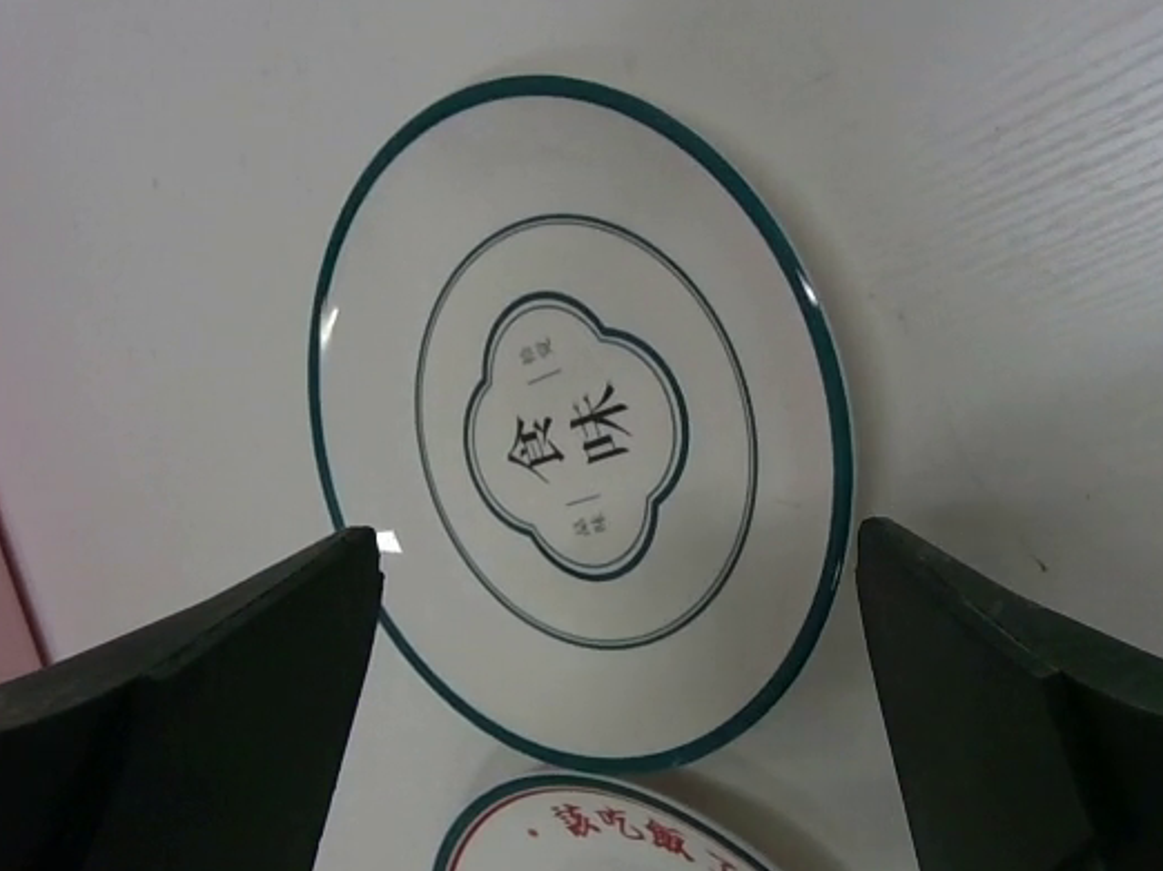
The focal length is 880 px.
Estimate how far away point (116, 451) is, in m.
0.398
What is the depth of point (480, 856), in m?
0.274
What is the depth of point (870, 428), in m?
0.188
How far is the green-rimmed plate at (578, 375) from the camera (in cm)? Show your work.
Real span ≈ 18.3 cm
Edge pixels: (430, 107), (732, 736)
Apparent span = √((732 - 430)² + (736 - 107)²) = 698 px
Distance = focal length × real span / apparent span = 880 × 18.3 / 698 = 23.1 cm
